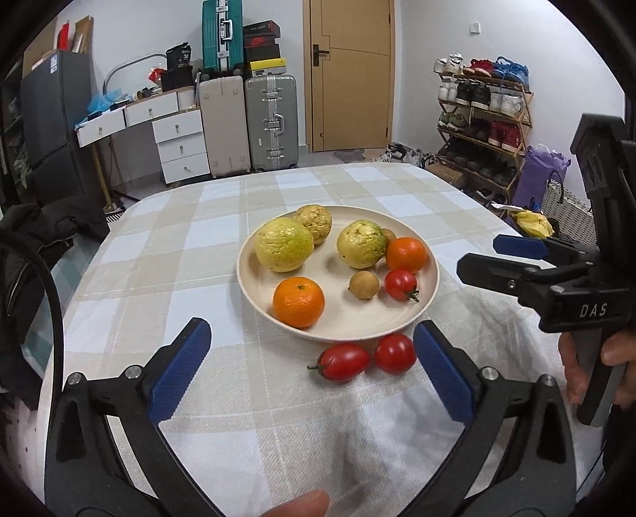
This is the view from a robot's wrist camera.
For this image, determine the depth of the spot at (x=244, y=152). I need it in inches. -> Maybe 80.5 inches.
How far back from the lens is the spot at (x=287, y=391)? I need it in inches. -> Approximately 7.7 inches.
Camera-to-spot at (x=355, y=74) range? I need it in inches. -> The depth is 107.3 inches.
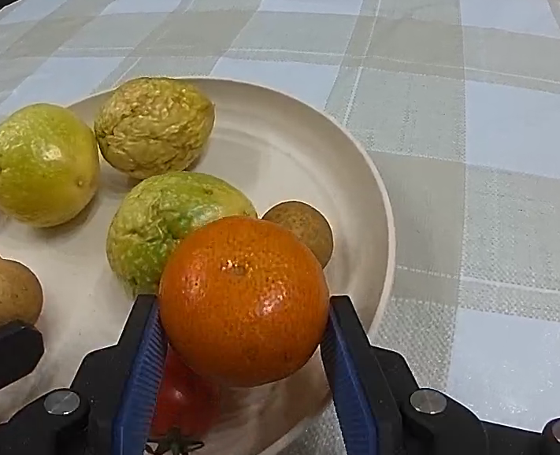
For this image, determine the depth of the spot at (x=506, y=51). I need it in inches. -> Maybe 11.6 inches.
How far back from the lens is the spot at (x=339, y=31)? I need it in inches. -> Approximately 12.9 inches.
Camera-to-spot at (x=119, y=419) range? I need it in inches. -> The depth is 2.9 inches.
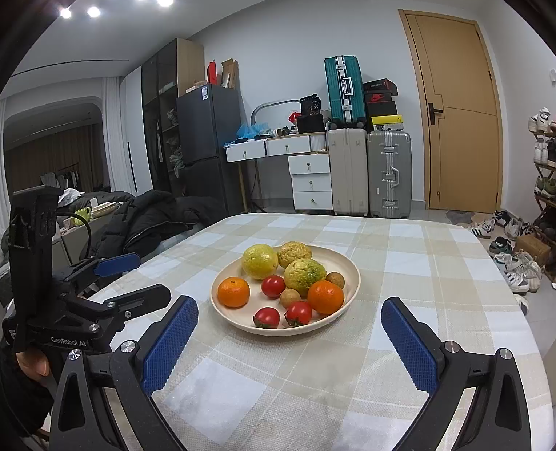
For this image, determine the depth of the spot at (x=322, y=325). I need it in inches. -> Maybe 8.7 inches.
How far back from the lens is the spot at (x=307, y=388)? I need it in inches. -> Approximately 6.5 inches.
Camera-to-spot at (x=197, y=178) range? I need it in inches. -> The depth is 119.5 inches.
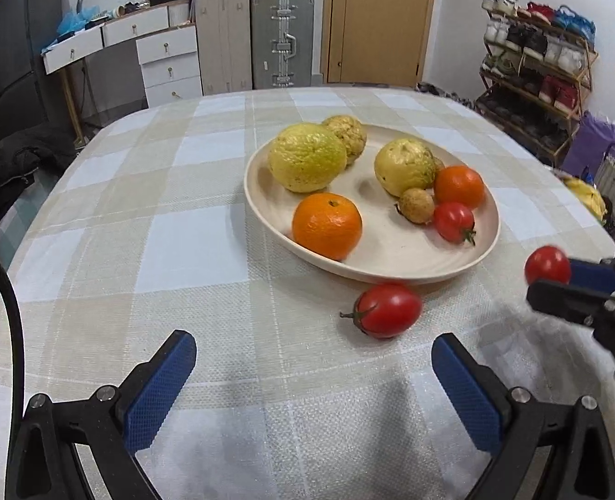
For this image, determine the depth of the spot at (x=327, y=70). I need it in inches. -> Maybe 112.3 inches.
How far back from the lens is the spot at (x=502, y=222)? I need it in inches. -> Approximately 10.9 inches.
Camera-to-spot at (x=476, y=316) range? I need it in inches. -> The depth is 7.5 inches.
